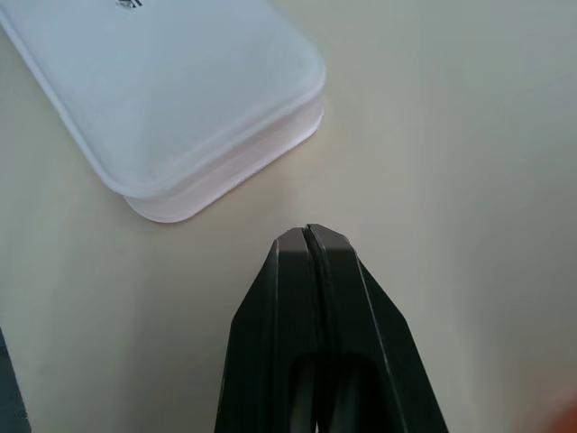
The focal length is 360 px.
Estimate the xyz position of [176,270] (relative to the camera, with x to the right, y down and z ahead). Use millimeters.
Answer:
(-34, 17, 112)

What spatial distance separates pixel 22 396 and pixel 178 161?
0.253 feet

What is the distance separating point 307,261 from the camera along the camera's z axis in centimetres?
7.2

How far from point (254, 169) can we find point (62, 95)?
6.7 centimetres

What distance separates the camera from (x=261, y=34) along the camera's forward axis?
0.117 metres

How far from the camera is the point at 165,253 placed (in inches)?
4.53

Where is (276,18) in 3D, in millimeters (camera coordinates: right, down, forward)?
(-3, -68, 121)

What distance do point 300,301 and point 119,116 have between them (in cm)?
8.4

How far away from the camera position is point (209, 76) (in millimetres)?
112

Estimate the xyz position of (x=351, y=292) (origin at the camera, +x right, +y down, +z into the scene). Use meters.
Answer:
(0.012, 0.014, 0.064)

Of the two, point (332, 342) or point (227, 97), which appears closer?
point (332, 342)

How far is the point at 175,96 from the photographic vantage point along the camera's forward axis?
0.110m

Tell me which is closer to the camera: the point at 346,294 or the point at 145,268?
the point at 346,294

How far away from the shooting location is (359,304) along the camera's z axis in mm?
62

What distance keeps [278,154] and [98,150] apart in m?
0.056

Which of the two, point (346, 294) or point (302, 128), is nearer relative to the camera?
point (346, 294)

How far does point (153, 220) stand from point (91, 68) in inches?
2.18

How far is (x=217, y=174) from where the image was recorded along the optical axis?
4.37 inches

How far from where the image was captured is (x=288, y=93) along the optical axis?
0.108m

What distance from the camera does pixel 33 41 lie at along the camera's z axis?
12.6 cm
